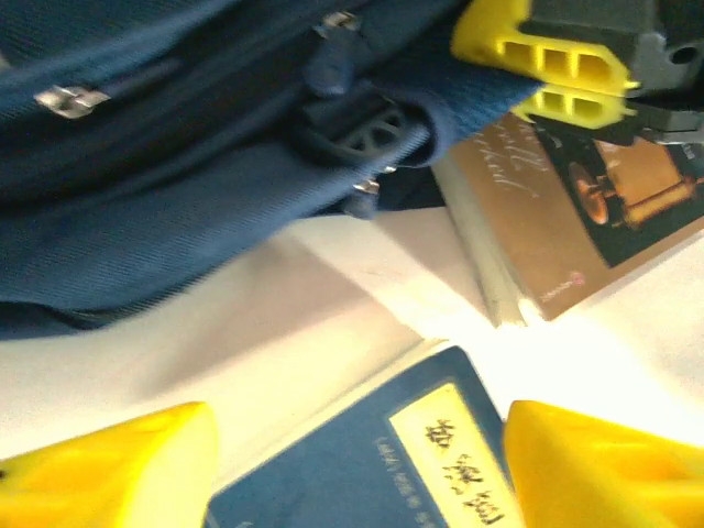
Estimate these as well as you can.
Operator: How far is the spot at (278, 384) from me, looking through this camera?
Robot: about 18.2 centimetres
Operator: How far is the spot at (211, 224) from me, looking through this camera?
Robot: about 12.2 centimetres
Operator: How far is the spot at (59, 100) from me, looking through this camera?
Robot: about 11.7 centimetres
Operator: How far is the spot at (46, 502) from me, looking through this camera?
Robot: about 5.9 centimetres
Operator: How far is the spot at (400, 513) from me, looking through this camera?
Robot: about 17.5 centimetres
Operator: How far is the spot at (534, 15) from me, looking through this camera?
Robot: about 12.4 centimetres
